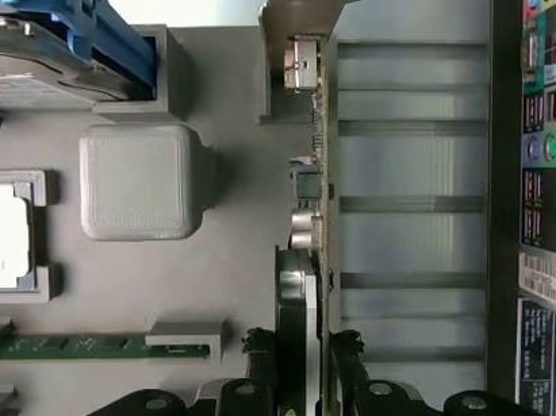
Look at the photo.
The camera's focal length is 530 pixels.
camera to pixel (80, 260) distance pls
I need it in centimetres.
27.1 cm
what is distance of pixel (73, 395) to the camera
I need it in centimetres.
27.7 cm
Next: pixel (114, 183) or pixel (501, 391), which is closer to the camera?
Pixel (114, 183)
Distance from pixel (80, 260) to pixel (259, 139)? I need it in centimetres.
11.0 cm
How far is it from pixel (114, 183) over to pixel (73, 395)? I need it in centimetres.
19.2 cm
